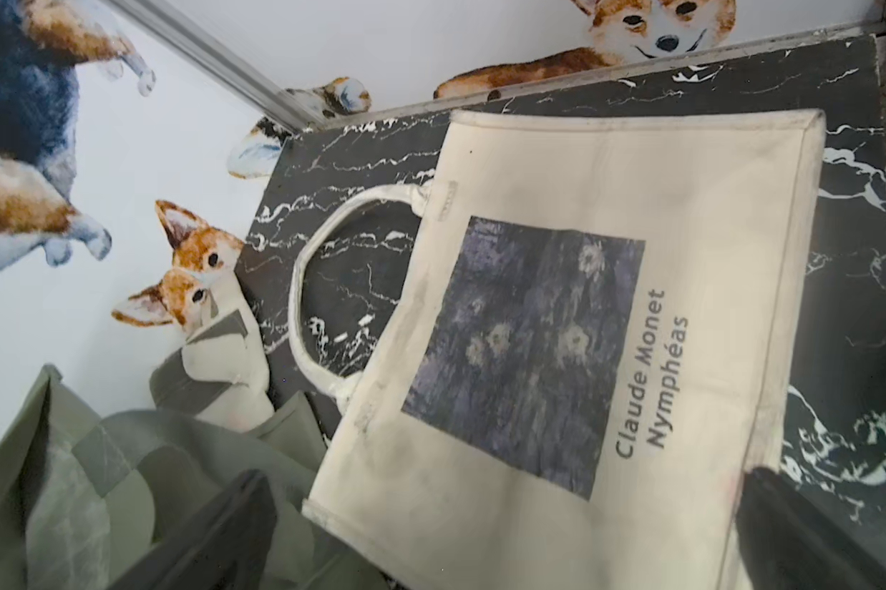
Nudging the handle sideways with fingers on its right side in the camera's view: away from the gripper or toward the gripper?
Away from the gripper.
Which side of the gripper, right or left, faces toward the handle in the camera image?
Left.
